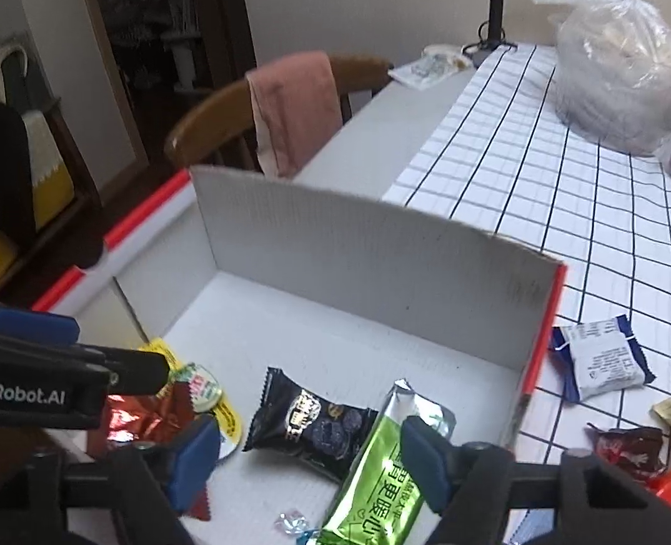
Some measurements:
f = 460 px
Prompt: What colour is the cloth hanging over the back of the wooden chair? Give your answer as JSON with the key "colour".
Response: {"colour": "pink"}

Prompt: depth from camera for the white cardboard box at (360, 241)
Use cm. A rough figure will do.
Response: Depth: 31 cm.

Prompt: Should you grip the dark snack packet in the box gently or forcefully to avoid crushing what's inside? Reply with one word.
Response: Gently

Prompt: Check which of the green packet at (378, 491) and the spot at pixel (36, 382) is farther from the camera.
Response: The more distant is the green packet at (378, 491).

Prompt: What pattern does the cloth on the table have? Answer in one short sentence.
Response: It has a grid of dark lines on a white background.

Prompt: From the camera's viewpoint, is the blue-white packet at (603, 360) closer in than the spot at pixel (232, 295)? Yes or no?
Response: Yes

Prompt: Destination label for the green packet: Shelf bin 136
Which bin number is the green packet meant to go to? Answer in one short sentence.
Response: The green packet should go to bin 136.

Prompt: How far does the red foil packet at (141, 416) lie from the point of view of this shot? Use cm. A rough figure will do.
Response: That's 25 cm.

